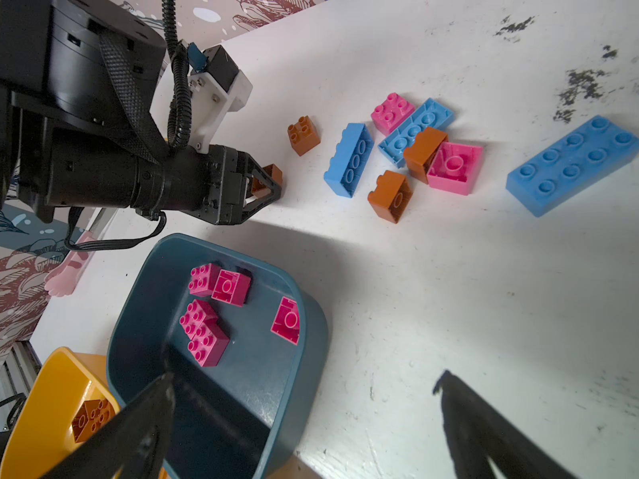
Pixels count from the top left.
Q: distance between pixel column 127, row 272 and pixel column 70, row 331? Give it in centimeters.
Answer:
17.1
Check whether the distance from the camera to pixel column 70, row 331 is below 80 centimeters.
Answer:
yes
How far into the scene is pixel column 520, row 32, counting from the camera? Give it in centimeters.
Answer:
25.5
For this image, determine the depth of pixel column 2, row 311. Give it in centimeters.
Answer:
56.9
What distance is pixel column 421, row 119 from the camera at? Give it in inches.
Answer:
10.3
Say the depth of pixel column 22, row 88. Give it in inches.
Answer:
5.3
